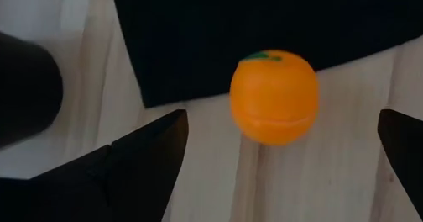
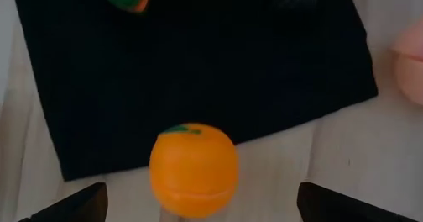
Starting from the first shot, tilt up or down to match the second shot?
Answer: Up.
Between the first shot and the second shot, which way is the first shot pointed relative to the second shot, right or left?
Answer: Left.
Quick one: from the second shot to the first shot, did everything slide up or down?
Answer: Up.
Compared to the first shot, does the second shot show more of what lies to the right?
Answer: Yes.
